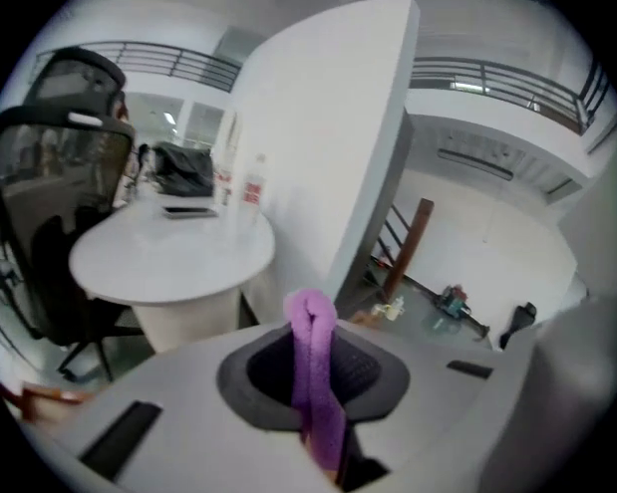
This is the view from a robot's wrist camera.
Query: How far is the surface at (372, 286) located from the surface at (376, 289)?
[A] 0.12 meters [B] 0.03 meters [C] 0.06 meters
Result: C
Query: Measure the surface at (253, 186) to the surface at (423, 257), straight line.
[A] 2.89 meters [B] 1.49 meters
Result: A
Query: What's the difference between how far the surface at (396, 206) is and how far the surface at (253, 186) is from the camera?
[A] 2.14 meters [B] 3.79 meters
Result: A
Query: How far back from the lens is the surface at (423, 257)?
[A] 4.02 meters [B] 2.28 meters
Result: B
